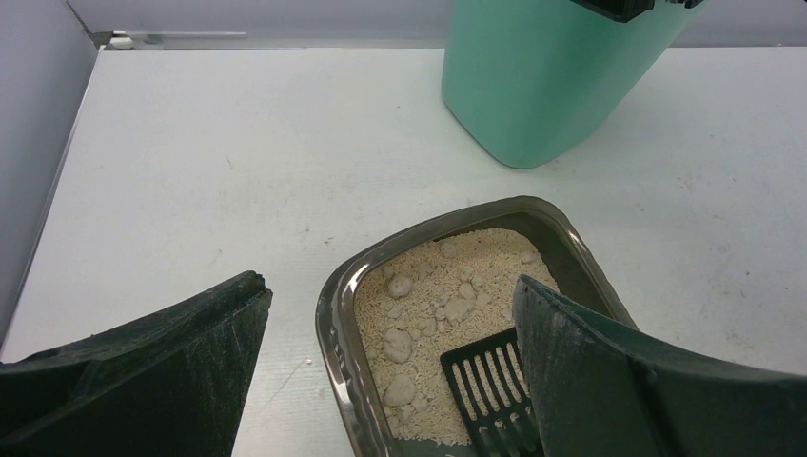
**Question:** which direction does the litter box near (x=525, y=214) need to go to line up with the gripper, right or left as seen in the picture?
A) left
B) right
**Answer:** A) left

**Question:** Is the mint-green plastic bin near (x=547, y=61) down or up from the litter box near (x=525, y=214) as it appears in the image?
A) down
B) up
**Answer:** B) up

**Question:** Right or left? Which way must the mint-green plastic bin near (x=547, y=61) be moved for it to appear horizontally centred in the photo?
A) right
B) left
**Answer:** B) left

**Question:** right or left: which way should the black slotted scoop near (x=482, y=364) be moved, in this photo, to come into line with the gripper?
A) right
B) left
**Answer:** B) left

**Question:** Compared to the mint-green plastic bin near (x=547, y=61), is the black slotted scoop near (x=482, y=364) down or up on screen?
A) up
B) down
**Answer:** B) down

